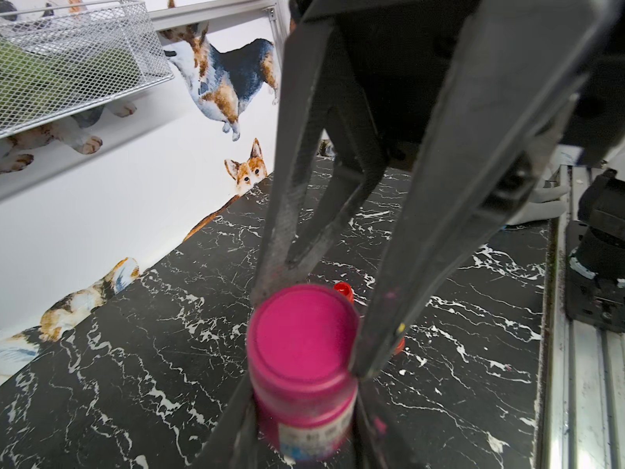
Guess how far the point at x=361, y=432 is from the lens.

0.077m

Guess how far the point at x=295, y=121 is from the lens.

0.079m

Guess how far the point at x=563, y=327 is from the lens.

0.349m

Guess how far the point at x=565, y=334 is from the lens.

0.343m

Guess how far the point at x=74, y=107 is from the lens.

0.383m

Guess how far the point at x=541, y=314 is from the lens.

0.366m

